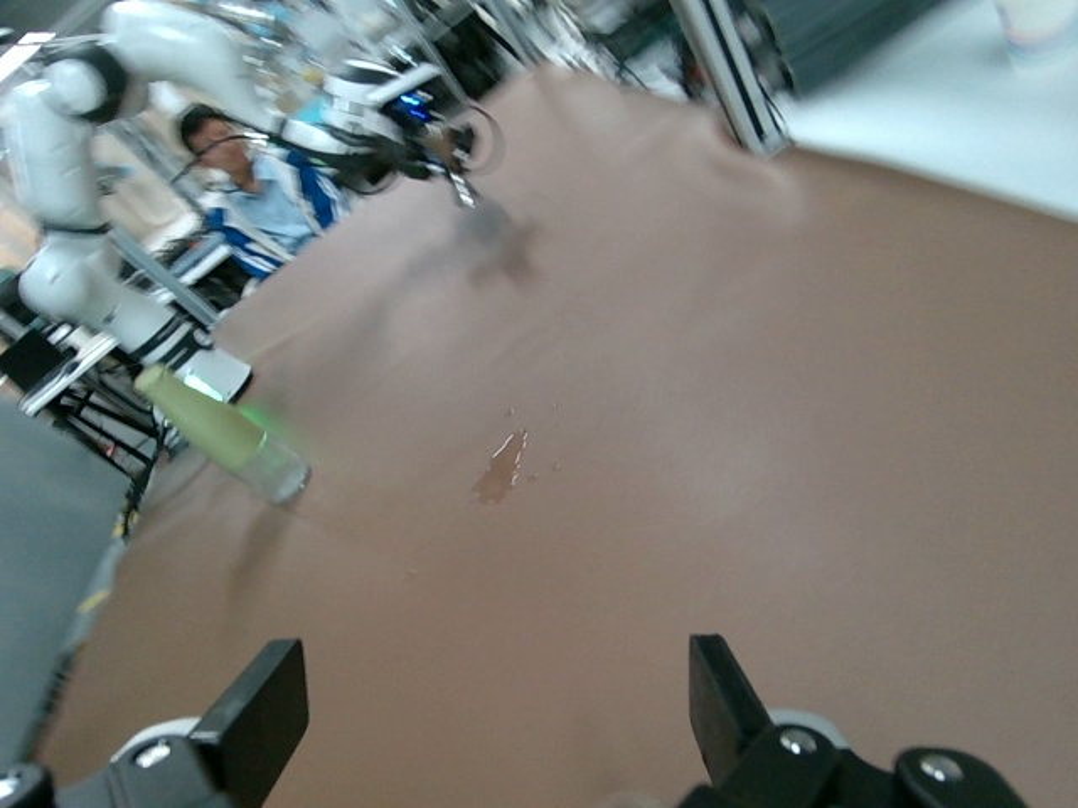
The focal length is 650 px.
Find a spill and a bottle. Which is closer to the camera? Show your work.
Spill: at (496, 483), depth ≈ 65.6 cm
Bottle: at (214, 428), depth ≈ 80.4 cm
Compare the depths: 65.6 < 80.4
Closer to the camera: spill
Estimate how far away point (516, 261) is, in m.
0.972
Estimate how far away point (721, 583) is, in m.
0.446
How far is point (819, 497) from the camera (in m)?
0.446
